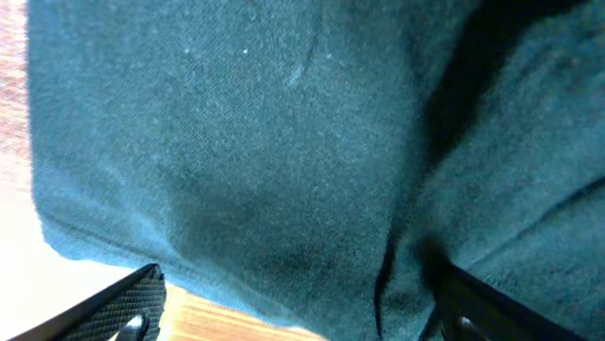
what's the side-to-side gap from the fingers to the dark fabric @ x=274, y=136
Give it in cm. Leave out the unit. Count right as positive. -0.6
gripper cam: up or down to line up with the dark fabric @ x=274, y=136? up
